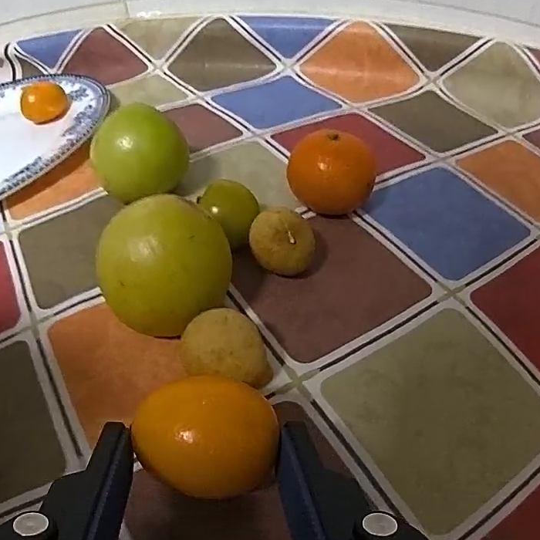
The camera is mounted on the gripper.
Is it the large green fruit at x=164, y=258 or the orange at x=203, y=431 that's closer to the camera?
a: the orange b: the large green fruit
a
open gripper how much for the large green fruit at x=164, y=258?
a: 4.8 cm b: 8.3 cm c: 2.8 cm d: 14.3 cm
a
